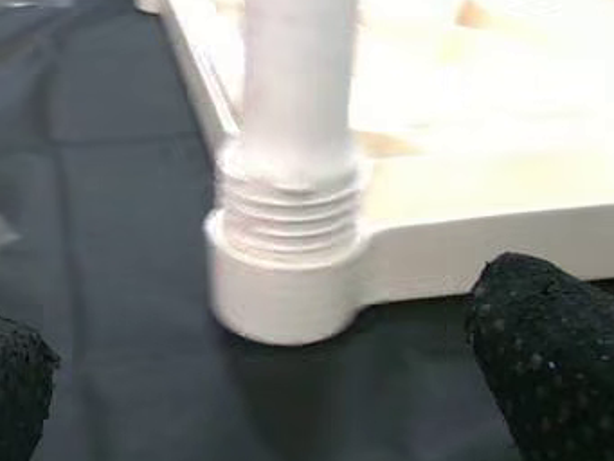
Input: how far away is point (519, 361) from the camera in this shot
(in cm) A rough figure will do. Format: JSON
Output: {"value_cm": 9}
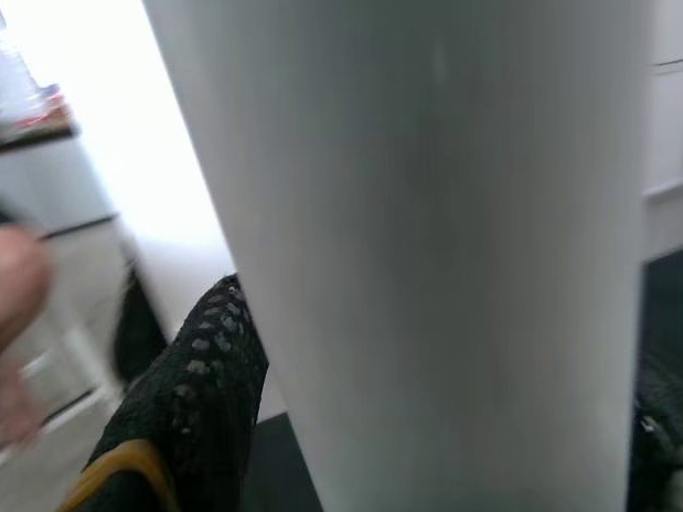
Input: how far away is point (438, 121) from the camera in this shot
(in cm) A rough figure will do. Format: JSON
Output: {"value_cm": 4}
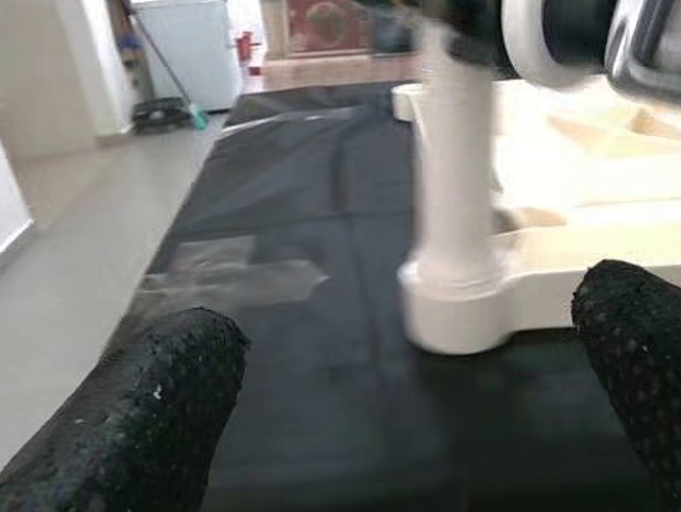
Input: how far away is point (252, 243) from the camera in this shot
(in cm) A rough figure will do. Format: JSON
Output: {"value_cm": 42}
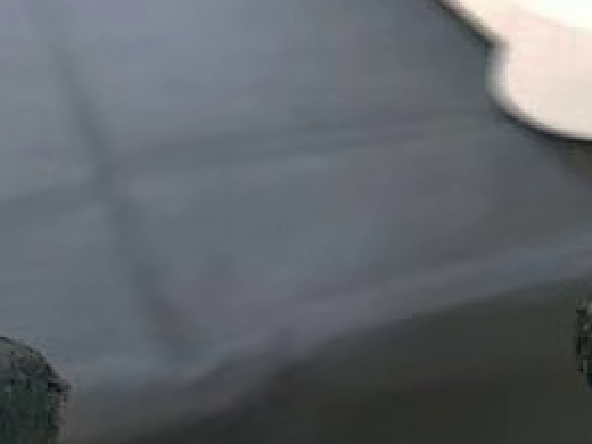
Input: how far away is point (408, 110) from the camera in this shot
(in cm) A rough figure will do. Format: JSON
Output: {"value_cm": 27}
